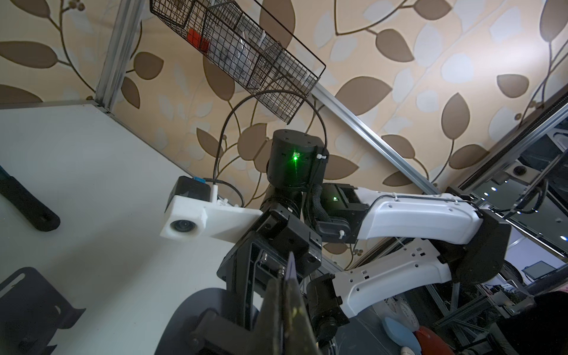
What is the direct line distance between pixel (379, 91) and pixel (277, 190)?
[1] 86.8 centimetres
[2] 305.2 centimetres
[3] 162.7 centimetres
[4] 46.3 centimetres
[4] 46.3 centimetres
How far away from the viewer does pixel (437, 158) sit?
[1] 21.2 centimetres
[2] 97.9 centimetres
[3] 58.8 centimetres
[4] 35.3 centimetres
[3] 58.8 centimetres
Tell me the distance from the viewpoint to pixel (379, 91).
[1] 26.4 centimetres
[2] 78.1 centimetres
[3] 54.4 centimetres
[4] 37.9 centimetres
[3] 54.4 centimetres
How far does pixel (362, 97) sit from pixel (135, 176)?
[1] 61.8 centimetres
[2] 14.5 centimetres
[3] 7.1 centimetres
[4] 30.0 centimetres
[1] 61.8 centimetres
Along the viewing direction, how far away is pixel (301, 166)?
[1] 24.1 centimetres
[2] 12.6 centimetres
[1] 24.1 centimetres
